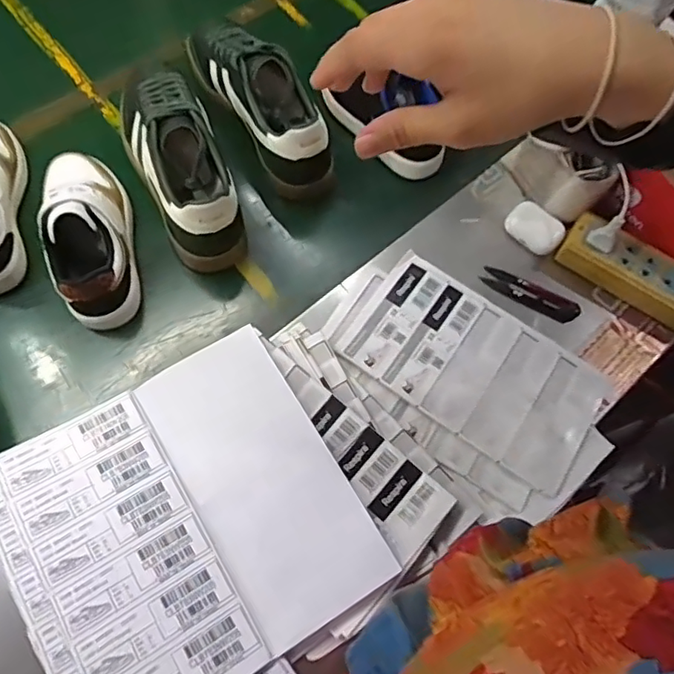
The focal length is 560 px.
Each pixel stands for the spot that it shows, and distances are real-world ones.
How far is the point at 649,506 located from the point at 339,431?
993 mm

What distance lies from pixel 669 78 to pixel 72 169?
20.45 inches

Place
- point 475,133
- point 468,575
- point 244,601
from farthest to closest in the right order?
1. point 244,601
2. point 468,575
3. point 475,133

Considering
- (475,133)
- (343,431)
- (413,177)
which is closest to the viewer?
(475,133)

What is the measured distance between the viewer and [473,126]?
0.275 meters

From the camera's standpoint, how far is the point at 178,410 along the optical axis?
492 millimetres

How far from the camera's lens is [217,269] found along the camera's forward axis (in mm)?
579

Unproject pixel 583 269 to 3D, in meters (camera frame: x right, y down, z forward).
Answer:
(0.255, -0.070, 0.577)

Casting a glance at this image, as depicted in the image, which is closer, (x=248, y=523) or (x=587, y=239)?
(x=248, y=523)

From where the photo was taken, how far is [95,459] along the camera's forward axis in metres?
0.468

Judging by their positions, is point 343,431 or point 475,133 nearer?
point 475,133

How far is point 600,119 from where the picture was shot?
0.288 m

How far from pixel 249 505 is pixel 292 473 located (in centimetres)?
4.4

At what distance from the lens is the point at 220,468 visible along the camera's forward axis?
480 millimetres

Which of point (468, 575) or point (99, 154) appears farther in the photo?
point (99, 154)

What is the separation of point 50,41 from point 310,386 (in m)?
0.545

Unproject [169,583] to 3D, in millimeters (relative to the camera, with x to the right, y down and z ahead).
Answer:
(-130, 192, 433)

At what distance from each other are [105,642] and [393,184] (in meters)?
0.523

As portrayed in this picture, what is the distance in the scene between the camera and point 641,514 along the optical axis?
1.184m

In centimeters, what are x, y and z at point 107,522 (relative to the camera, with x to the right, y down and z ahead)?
(-18.4, 14.9, 44.7)

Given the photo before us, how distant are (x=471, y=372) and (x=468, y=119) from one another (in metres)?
0.302

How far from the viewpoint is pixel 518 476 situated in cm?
49.3

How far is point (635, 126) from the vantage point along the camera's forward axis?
0.270 meters
